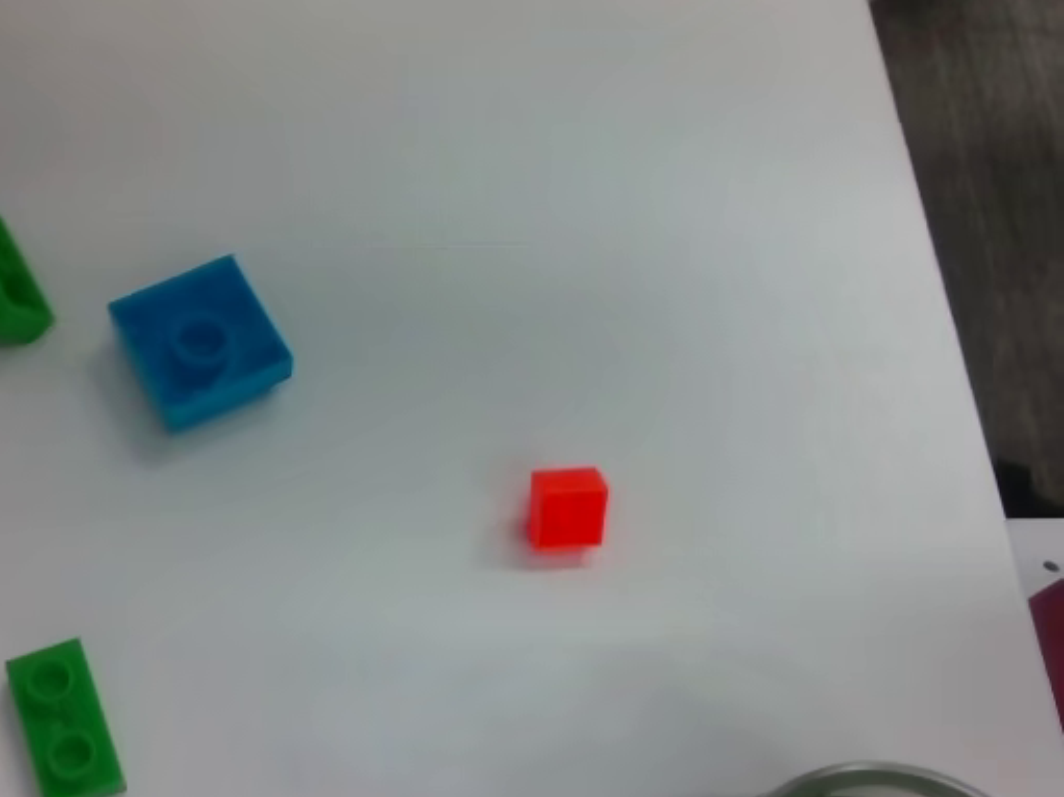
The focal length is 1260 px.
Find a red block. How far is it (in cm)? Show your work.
Location: (567, 510)
Edge pixels: (567, 469), (567, 548)
Apparent span = 548 − 469 = 79 px
True span ≈ 1.8 cm
Distance = focal length × true span ÷ apparent span = 1260 × 1.8 ÷ 79 = 28.7 cm
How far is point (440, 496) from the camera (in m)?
0.29
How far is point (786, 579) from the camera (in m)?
0.29
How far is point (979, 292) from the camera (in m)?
1.23
